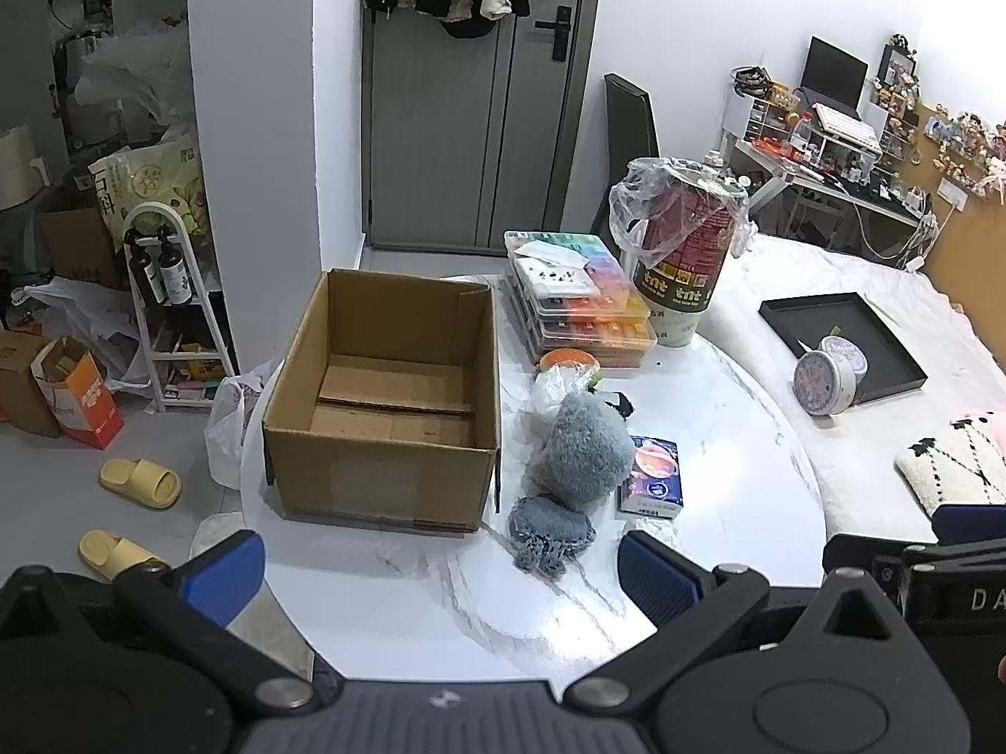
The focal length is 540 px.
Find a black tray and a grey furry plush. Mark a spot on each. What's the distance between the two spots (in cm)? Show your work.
Black tray: pixel (805, 319), depth: about 114.8 cm
Grey furry plush: pixel (587, 453), depth: about 38.5 cm
Offset in the image plane: about 86.7 cm
Depth offset = 114.8 - 38.5 = 76.3 cm
Total distance = sqrt(offset in the image plane^2 + depth offset^2) = sqrt(86.7^2 + 76.3^2) = 115.5 cm
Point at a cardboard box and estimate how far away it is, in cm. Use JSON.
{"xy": [382, 420], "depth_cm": 47.9}
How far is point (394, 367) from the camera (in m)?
0.532
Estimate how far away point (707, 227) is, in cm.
49.7
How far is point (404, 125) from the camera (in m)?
1.796
